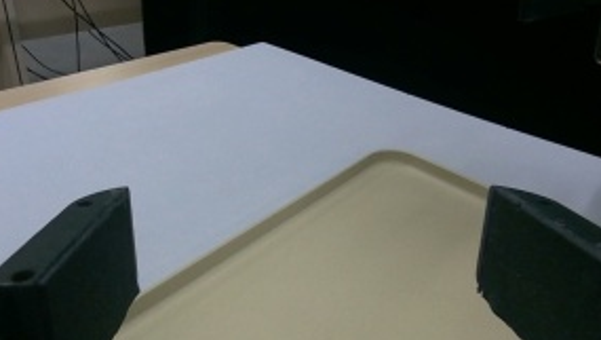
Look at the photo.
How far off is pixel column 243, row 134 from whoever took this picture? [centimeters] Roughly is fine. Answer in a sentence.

The z-distance from the camera to pixel column 243, row 134 is 47 cm.

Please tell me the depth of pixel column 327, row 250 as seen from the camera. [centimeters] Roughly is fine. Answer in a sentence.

Looking through the camera, pixel column 327, row 250 is about 33 cm away.

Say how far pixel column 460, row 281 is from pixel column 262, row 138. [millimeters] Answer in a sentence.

The actual distance between pixel column 460, row 281 and pixel column 262, row 138 is close to 236 mm.

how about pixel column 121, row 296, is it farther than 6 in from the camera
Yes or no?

No

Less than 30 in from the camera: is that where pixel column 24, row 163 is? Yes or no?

Yes

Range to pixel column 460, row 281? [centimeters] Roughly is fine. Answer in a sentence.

The range from the camera to pixel column 460, row 281 is 31 cm.

